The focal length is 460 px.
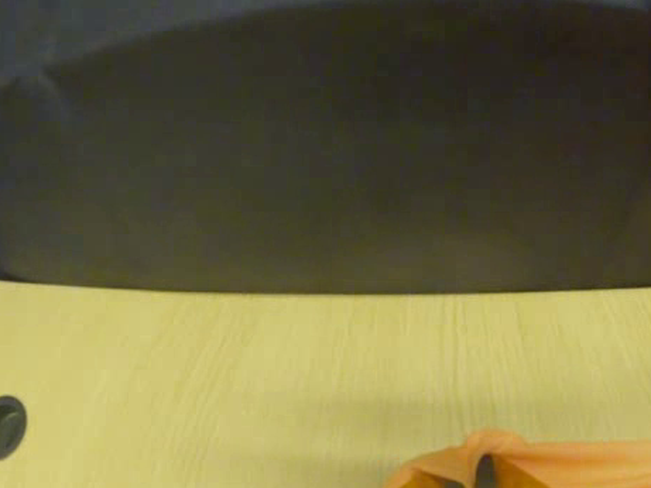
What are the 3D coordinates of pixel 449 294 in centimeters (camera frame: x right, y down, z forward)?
(7.3, 3.4, 25.9)

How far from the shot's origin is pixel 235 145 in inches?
8.72

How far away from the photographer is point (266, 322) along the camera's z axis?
273 millimetres

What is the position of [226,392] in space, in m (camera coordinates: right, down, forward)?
(-0.059, 0.089, 0.233)

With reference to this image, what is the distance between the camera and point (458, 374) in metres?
0.22

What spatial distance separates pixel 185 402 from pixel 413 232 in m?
0.17

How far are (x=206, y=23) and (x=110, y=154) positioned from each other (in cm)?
10.3

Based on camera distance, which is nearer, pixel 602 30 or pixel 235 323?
pixel 602 30

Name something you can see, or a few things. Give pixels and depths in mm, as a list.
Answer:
- worktop (198,371): 249 mm

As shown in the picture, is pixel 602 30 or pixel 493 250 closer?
pixel 602 30

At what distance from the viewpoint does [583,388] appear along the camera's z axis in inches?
7.45

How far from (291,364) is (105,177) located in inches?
6.55

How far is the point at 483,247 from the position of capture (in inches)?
9.18

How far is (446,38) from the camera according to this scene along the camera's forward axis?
6.58 inches

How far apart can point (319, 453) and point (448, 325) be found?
11.0cm

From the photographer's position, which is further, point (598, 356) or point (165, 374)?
point (165, 374)

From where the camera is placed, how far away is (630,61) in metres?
0.15

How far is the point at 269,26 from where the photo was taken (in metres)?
0.18
